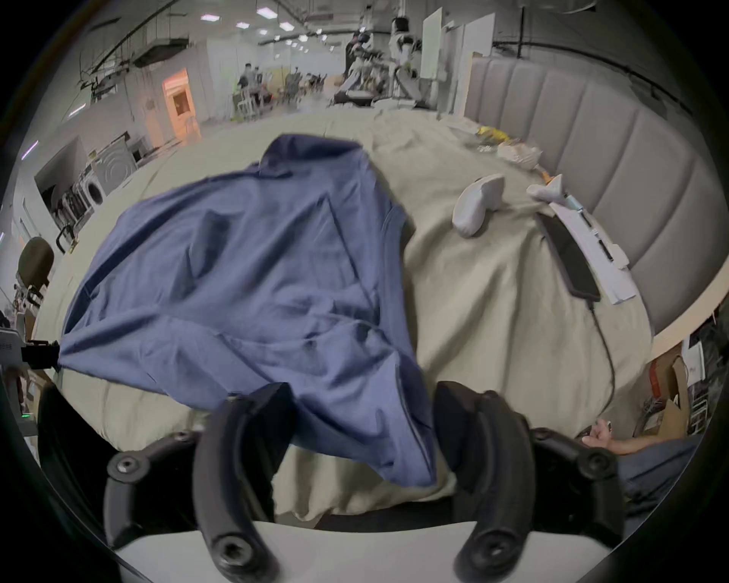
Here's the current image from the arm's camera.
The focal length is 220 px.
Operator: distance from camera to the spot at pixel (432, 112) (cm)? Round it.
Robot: approximately 71 centimetres
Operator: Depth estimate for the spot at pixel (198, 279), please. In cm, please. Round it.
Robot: approximately 18 centimetres
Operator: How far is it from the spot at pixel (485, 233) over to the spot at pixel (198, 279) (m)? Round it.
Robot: approximately 0.33 metres
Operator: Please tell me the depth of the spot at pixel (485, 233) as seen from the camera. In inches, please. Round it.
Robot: approximately 9 inches
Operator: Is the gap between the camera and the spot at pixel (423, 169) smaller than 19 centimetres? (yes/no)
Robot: no
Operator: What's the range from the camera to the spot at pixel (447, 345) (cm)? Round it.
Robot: approximately 15 centimetres
